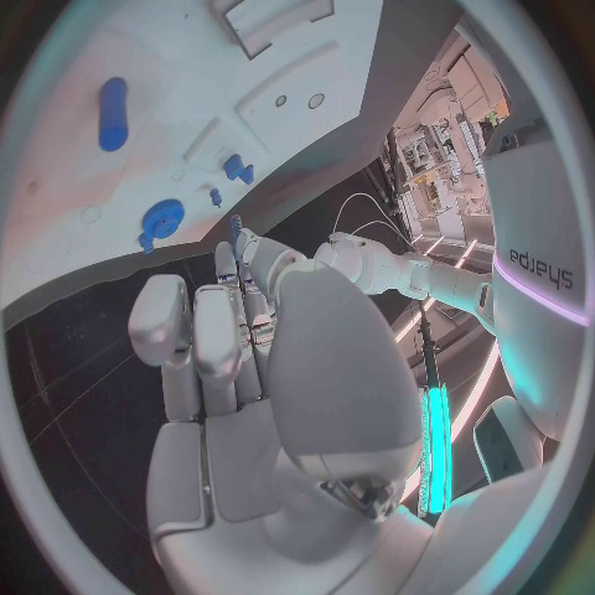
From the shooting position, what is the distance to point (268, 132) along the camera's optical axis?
17.1 centimetres

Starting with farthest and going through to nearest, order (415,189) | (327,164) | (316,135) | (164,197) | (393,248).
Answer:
1. (415,189)
2. (393,248)
3. (327,164)
4. (316,135)
5. (164,197)

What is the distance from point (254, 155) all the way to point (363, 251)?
0.259 m

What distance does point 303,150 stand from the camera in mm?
262

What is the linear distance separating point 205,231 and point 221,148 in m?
0.224

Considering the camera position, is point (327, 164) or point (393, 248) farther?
point (393, 248)

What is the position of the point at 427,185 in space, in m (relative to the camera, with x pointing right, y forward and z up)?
(2.328, 2.081, 1.544)

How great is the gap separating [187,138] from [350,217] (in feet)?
2.195

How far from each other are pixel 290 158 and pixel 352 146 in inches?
7.87

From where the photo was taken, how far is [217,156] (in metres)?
0.164

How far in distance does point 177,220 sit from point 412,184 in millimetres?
3457

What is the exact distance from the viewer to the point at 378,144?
0.396m

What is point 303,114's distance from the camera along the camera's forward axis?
0.168 m

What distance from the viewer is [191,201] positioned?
0.696 ft

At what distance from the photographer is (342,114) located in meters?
0.201

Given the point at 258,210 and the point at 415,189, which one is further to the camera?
the point at 415,189

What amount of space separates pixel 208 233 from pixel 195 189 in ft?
0.641

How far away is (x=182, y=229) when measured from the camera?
0.267 metres

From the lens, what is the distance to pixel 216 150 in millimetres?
154

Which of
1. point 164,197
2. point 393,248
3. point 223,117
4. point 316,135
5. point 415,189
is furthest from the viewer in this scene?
point 415,189

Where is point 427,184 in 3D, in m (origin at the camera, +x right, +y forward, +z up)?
(2.326, 2.073, 1.560)

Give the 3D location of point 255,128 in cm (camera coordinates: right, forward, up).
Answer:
(-4.2, 15.5, 15.8)

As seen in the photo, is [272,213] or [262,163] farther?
[272,213]
